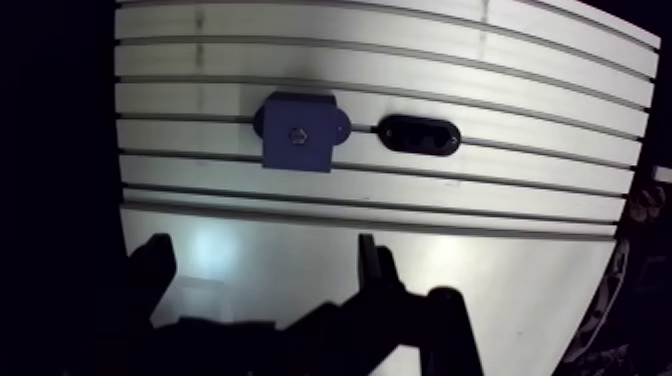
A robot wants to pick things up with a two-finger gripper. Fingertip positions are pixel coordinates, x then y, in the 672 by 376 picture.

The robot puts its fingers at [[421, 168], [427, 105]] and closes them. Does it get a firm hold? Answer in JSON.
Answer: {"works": true}

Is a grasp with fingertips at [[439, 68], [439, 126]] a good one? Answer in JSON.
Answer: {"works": false, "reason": "finger_hits_object"}

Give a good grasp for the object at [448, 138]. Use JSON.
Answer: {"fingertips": [[416, 160], [423, 113]]}

